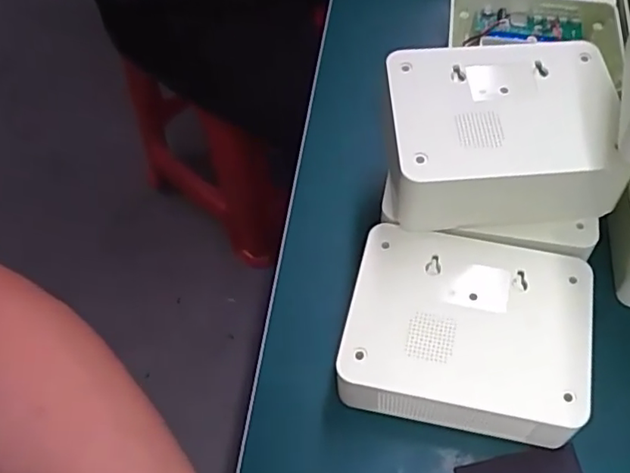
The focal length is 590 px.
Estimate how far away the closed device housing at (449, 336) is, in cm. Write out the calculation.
Edge pixels: (348, 309), (592, 359)
True size ~ 15.1 cm
Size in pixels = sqrt((592 - 348)**2 + (359 - 309)**2) = 249 px
Depth = focal length * true size / size in pixels = 590 * 15.1 / 249 = 35.8 cm
